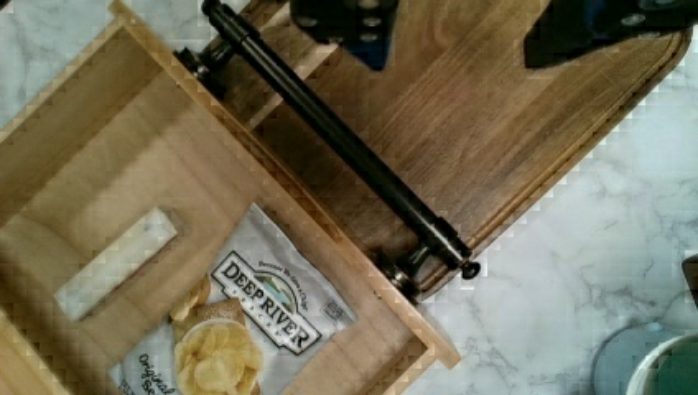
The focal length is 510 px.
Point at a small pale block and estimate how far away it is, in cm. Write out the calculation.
Pixel: (116, 264)
Endpoints: (62, 310), (168, 219)
Size in the image = √((168 − 62)² + (310 − 219)²) = 140 px
True size ≈ 11.6 cm
Distance = focal length × true size / size in the image = 510 × 11.6 / 140 = 42.3 cm
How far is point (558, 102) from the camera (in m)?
0.444
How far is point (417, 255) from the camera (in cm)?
37.5
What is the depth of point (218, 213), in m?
0.449
